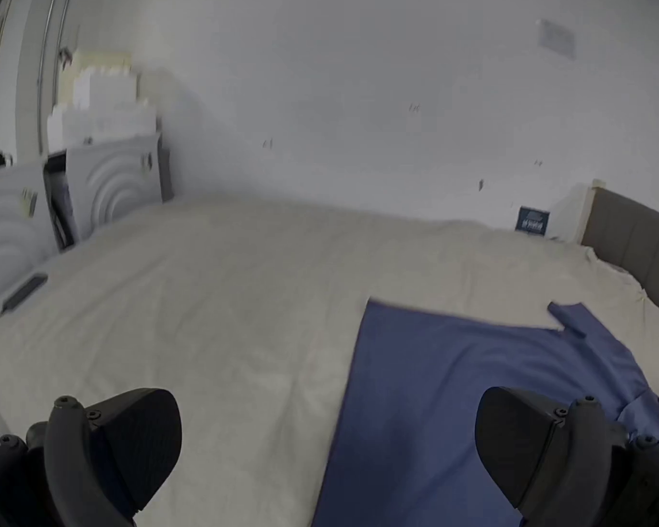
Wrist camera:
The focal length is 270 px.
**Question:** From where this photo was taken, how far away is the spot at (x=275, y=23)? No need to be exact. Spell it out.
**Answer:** Nine hundred millimetres.

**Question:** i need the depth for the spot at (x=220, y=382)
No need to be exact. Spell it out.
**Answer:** Three hundred forty-four millimetres.

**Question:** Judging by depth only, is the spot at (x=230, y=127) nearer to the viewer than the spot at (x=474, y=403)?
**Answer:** No.

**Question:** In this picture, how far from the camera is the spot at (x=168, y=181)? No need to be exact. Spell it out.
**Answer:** One thousand three hundred seventy-three millimetres.

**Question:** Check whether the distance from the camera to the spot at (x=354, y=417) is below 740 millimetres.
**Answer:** Yes.

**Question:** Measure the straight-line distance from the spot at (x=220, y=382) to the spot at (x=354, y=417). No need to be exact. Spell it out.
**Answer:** One hundred ninety-one millimetres.

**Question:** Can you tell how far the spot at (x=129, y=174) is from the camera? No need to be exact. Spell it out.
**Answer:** One thousand four millimetres.

